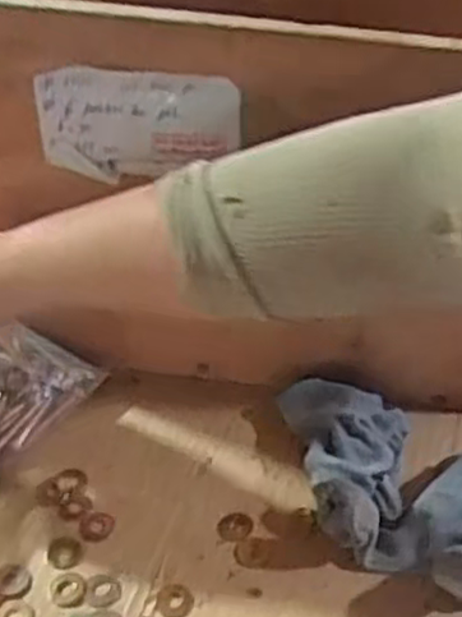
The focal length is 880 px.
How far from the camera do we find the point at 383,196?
0.33m

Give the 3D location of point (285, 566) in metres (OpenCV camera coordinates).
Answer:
(0.030, 0.141, 0.473)

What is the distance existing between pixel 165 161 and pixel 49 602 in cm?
24.0

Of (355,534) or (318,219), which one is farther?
(355,534)

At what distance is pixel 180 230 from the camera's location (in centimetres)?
38.0

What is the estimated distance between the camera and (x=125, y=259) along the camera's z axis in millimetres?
398

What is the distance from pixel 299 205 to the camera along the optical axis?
13.76 inches

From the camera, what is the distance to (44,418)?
0.54 m

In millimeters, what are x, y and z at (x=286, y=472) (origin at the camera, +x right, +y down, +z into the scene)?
(33, 97, 520)

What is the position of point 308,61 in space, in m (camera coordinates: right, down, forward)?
(0.038, -0.118, 0.429)

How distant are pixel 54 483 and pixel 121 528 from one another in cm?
5.2

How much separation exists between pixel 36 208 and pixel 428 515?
281 millimetres

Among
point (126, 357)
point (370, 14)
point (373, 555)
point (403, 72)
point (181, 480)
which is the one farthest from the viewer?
point (370, 14)

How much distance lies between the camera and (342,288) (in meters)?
0.36

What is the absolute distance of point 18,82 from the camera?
1.543 feet

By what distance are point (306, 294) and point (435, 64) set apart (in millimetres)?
137

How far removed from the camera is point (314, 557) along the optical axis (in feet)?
1.57

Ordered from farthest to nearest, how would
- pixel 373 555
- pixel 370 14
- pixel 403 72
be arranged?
pixel 370 14 → pixel 373 555 → pixel 403 72

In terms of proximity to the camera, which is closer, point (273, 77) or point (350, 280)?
point (350, 280)

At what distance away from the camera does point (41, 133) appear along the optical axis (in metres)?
0.49

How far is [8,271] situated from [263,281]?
0.13m

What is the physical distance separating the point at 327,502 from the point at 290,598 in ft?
0.18

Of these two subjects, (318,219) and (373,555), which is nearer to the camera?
(318,219)
